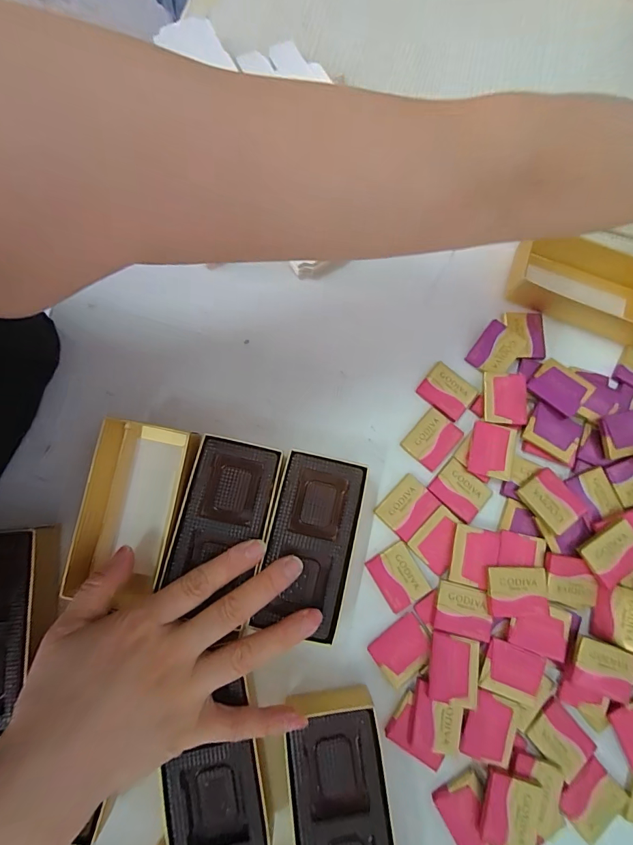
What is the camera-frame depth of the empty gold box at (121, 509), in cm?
26.9
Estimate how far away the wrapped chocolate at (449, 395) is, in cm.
30.3
